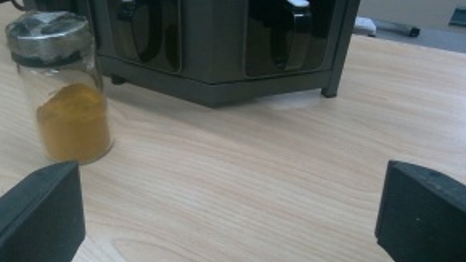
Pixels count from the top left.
What is the longest measurement of the metal-lidded jar at <50, 42>?
That's around 11.7cm.
I want to know how far the metal-lidded jar at <50, 42> is from the camera.
Approximately 22.5cm.
Find the true width of the metal-lidded jar at <50, 42>.
Looks like 5.4cm.
